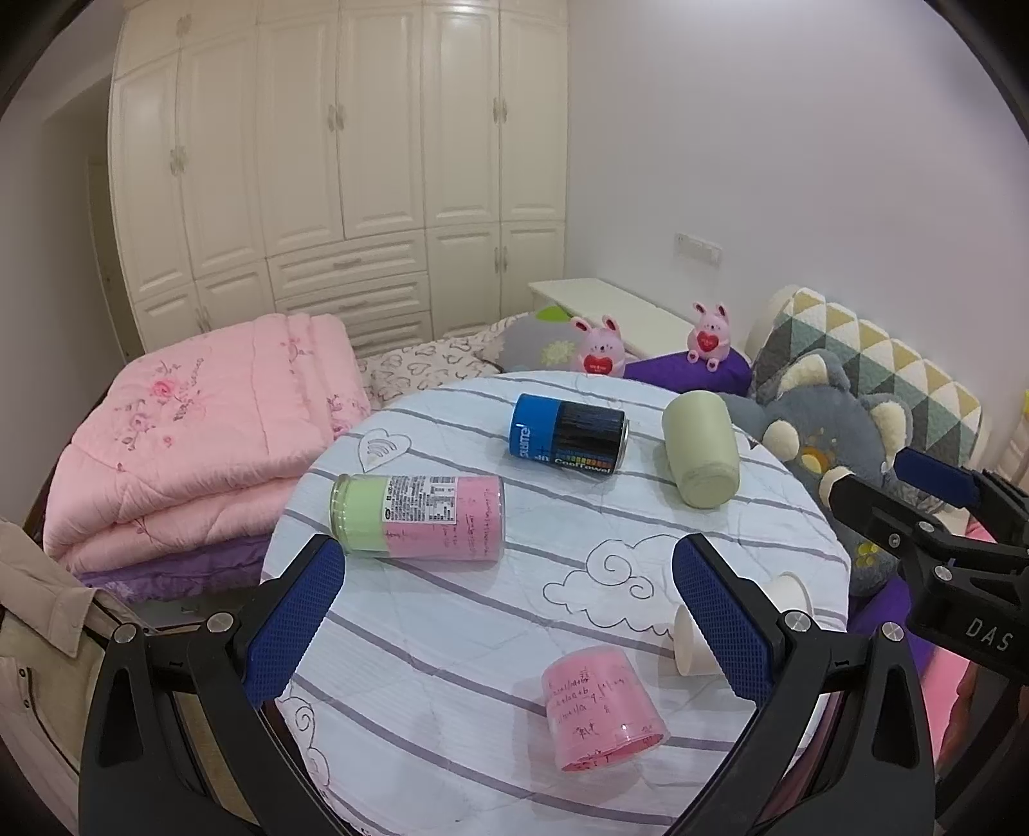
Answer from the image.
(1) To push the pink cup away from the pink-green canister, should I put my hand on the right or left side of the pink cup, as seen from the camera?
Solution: Left
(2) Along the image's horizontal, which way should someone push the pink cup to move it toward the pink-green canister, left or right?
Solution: Left
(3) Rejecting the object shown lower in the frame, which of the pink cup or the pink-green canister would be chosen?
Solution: The pink-green canister
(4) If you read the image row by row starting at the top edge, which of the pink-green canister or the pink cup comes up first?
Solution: The pink-green canister
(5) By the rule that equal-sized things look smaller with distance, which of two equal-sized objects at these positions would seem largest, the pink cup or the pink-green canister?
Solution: The pink cup
